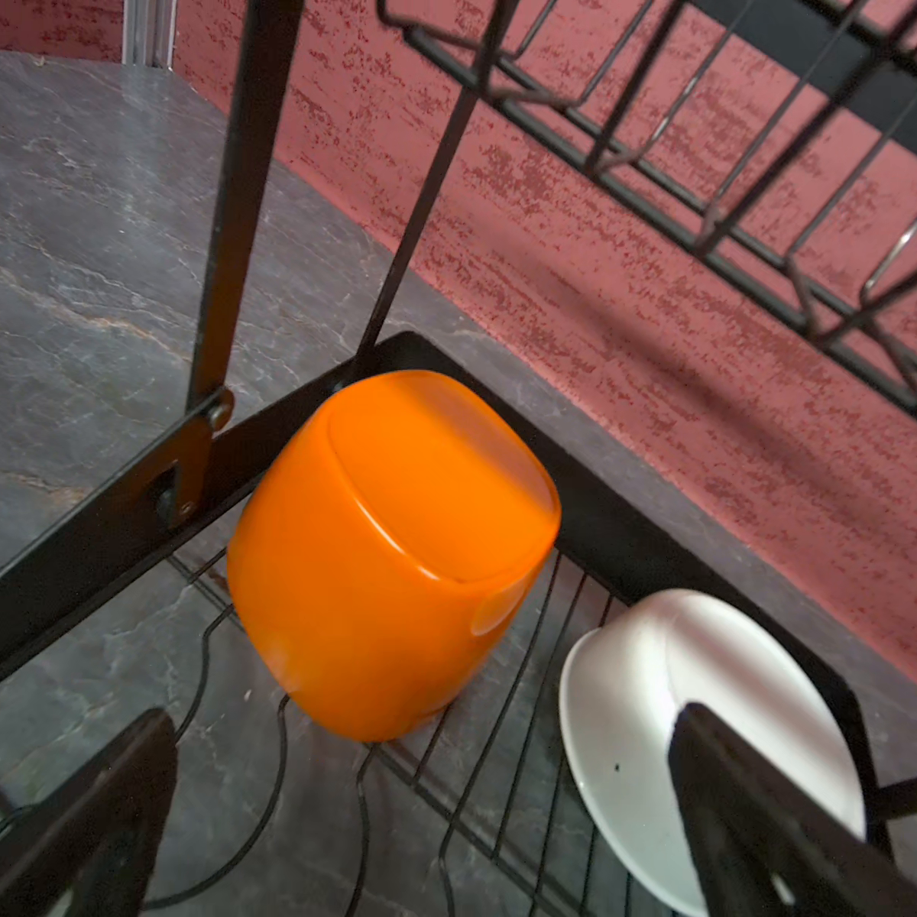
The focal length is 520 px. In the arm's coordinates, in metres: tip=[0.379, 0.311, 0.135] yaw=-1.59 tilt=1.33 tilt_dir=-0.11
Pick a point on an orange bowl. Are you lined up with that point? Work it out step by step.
Orange bowl: pixel (397, 529)
Going straight down, the gripper lands at: (290, 880)
Error right in the image ≈ -0.002 m
Error up in the image ≈ 0.057 m
Image right, in the arm's axes = (cos(yaw), sin(yaw)) = (cos(-1.59), sin(-1.59)) = (-0.019, -1.000)
Image up, in the arm's axes = (-sin(yaw), cos(yaw)) = (1.000, -0.019)
Move = error right * image right + error up * image up = -0.002 * (-0.019, -1.000) + 0.057 * (1.000, -0.019) = (0.057, 0.001) m
Goal = tip + move = (0.379, 0.311) + (0.057, 0.001) = (0.436, 0.312) m
Length of the move = sqrt(0.057^2 + 0.001^2) = 0.057 m
Lined up (within 0.02 m)? 0.057 >= 0.02, so no
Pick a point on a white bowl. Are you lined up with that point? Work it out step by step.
White bowl: pixel (682, 651)
Going straight down, the gripper lands at: (290, 880)
Error right in the image ≈ 0.127 m
Error up in the image ≈ 0.065 m
Image right, in the arm's axes = (cos(yaw), sin(yaw)) = (cos(-1.59), sin(-1.59)) = (-0.019, -1.000)
Image up, in the arm's axes = (-sin(yaw), cos(yaw)) = (1.000, -0.019)
Move = error right * image right + error up * image up = 0.127 * (-0.019, -1.000) + 0.065 * (1.000, -0.019) = (0.063, -0.128) m
Goal = tip + move = (0.379, 0.311) + (0.063, -0.128) = (0.442, 0.183) m
Length of the move = sqrt(0.063^2 + (-0.128)^2) = 0.143 m
Lined up (within 0.02 m)? 0.143 >= 0.02, so no
